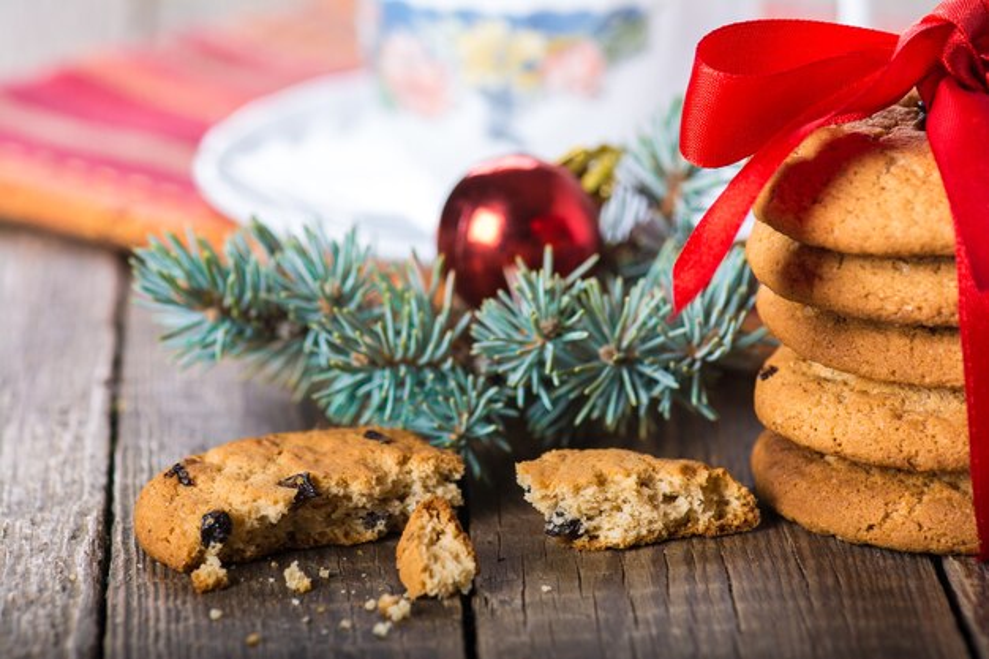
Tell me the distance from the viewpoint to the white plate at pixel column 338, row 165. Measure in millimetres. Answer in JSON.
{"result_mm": 684}

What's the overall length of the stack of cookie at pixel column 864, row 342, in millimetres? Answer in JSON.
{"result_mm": 85}

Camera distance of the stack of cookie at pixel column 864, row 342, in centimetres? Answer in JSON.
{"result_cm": 46.7}

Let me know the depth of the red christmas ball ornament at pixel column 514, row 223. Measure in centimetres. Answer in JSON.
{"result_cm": 53.2}

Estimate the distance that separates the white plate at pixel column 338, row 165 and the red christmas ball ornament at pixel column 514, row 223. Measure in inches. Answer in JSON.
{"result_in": 6.4}

